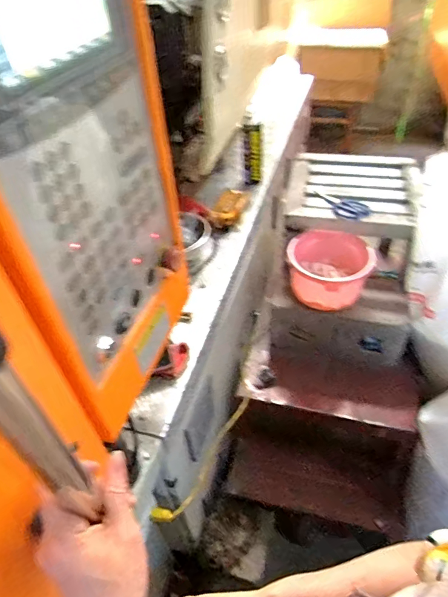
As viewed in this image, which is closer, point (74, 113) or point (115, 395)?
point (74, 113)

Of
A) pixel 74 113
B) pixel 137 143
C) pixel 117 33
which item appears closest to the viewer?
pixel 74 113

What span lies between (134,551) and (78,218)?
0.289 m

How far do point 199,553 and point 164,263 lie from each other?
897 mm

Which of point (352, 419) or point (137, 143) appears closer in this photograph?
point (137, 143)

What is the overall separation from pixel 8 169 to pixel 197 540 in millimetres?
1080

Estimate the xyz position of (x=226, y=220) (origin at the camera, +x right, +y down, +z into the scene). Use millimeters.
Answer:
(7, -204, 1058)

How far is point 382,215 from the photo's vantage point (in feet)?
3.509

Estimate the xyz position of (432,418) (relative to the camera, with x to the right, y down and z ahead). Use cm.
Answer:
(48.1, 27.7, 93.1)

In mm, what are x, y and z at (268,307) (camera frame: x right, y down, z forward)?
(130, 27, 1178)

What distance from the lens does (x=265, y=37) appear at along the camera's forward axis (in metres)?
1.603

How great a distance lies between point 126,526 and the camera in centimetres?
29.4

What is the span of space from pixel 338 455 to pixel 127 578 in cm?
94.1

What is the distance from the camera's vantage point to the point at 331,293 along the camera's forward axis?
1.038 meters

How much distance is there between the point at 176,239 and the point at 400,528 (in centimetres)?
98.0

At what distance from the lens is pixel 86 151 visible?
38.8 centimetres

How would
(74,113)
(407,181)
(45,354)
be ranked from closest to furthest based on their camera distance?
1. (45,354)
2. (74,113)
3. (407,181)

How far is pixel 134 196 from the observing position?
1.609ft

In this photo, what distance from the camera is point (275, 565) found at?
3.653 ft

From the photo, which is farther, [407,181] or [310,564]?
[407,181]

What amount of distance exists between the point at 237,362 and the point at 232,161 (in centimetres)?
62.3

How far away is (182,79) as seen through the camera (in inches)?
41.67

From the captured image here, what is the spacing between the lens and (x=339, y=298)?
1.036m
